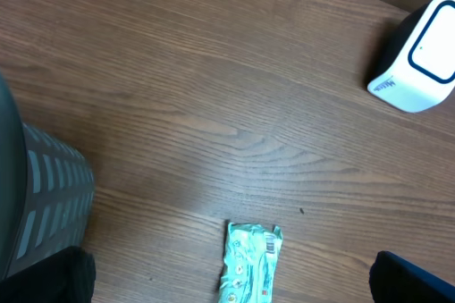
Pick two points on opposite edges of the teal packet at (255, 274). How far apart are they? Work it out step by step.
True span ≈ 6.5 cm
Endpoints: (223, 270), (274, 277)
Span in the image = √((274 − 223)² + (277 − 270)²) = 51 px
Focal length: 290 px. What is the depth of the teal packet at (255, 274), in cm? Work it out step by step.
Distance = focal length × true span / span in the image = 290 × 6.5 / 51 = 37.0 cm
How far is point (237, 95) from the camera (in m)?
0.399
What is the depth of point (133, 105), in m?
0.377
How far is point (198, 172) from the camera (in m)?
0.387
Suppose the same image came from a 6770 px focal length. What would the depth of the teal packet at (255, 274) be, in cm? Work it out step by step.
Distance = focal length × true span / span in the image = 6770 × 6.5 / 51 = 862.8 cm
